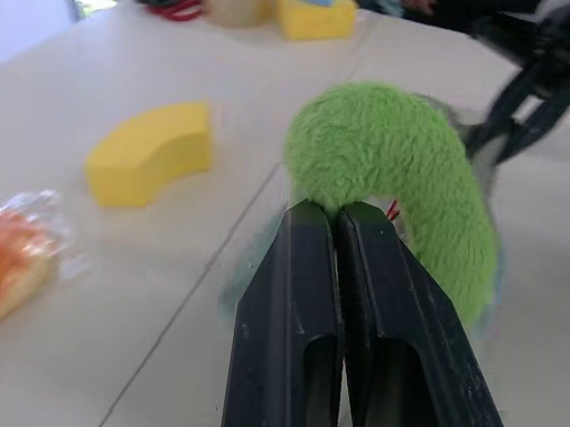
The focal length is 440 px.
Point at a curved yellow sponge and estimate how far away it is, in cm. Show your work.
Position in the image: (161, 145)
Opposite edges: (90, 189), (208, 120)
Size in pixels = √((208 - 90)² + (189 - 120)²) = 137 px
True size ≈ 11.7 cm
Depth = focal length × true size / size in pixels = 440 × 11.7 / 137 = 37.6 cm
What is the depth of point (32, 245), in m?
0.325
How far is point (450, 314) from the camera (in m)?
0.064
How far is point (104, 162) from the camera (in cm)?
35.6
